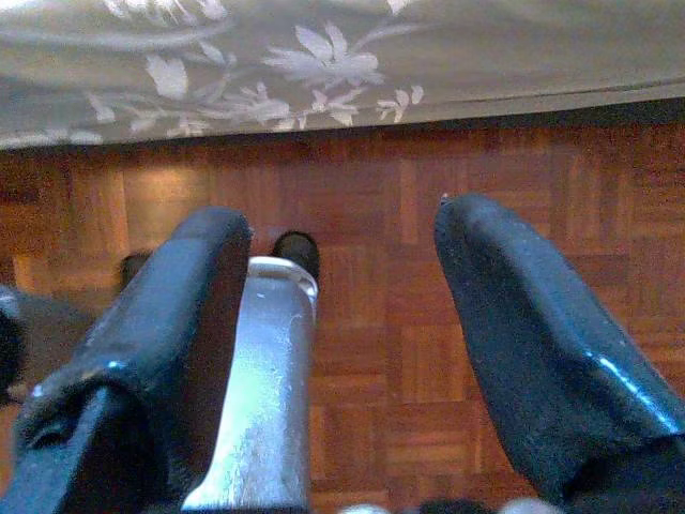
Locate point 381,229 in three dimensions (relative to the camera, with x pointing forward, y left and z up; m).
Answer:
(0.648, -0.065, 0.037)

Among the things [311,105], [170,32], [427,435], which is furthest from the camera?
[427,435]

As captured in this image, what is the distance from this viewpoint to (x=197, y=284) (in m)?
0.065

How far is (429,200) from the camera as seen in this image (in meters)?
0.637

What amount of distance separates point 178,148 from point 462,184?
425mm

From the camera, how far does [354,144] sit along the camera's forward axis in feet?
2.039

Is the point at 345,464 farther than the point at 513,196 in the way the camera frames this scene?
Yes

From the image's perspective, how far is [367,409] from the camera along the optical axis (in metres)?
0.706

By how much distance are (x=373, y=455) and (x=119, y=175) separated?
1.999 feet

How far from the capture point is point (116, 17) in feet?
0.948

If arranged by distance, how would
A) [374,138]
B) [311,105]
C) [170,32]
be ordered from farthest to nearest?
[374,138] > [311,105] > [170,32]

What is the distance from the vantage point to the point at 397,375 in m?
0.692

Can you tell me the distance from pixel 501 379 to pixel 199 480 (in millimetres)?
52

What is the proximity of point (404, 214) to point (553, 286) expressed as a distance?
0.587m

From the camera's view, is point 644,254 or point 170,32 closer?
point 170,32

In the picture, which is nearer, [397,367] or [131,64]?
[131,64]

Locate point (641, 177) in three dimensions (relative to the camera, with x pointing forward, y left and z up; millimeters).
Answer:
(637, -462, 117)

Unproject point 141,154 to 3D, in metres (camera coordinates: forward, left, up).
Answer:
(0.627, 0.292, 0.147)

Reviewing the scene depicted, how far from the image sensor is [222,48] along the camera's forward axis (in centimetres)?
33.2

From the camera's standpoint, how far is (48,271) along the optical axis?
67.0cm

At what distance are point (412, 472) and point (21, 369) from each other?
2.029 feet

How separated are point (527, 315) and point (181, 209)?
0.646m

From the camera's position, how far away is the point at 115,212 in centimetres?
64.6
